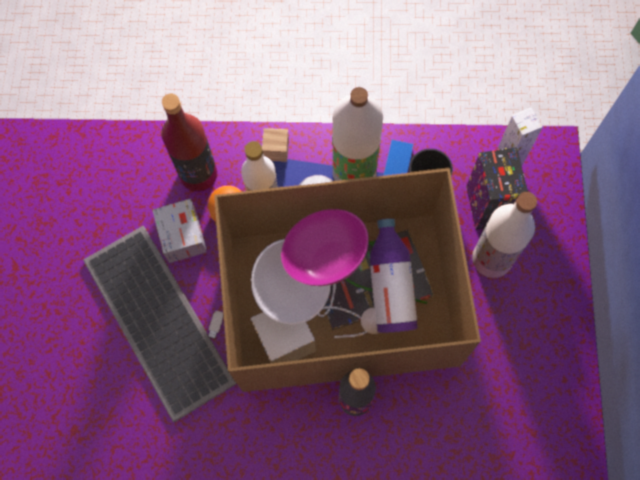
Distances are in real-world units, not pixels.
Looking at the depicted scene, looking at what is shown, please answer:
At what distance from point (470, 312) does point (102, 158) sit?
0.80 meters

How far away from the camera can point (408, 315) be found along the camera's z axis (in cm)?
141.5

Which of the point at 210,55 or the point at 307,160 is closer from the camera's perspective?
the point at 307,160

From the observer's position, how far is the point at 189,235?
1.55 m

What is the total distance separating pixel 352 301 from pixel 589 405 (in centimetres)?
46.5

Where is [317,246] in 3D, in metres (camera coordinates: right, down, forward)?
(-0.004, 0.011, 1.443)

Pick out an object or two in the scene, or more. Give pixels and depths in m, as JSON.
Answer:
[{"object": "bottle", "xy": [392, 281], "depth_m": 1.414}]

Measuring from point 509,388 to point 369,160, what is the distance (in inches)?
19.08

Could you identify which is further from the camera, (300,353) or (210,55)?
(210,55)

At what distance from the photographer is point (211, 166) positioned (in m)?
1.58

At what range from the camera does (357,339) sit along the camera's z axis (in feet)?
5.04

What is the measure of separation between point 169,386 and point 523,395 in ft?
2.10

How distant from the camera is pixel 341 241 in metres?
1.43

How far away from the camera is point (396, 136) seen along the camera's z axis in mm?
1672

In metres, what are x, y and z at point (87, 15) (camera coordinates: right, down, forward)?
(-0.717, -0.692, 2.565)

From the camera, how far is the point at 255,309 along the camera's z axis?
1.56m

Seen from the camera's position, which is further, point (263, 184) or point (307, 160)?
point (307, 160)

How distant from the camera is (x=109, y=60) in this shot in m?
2.51
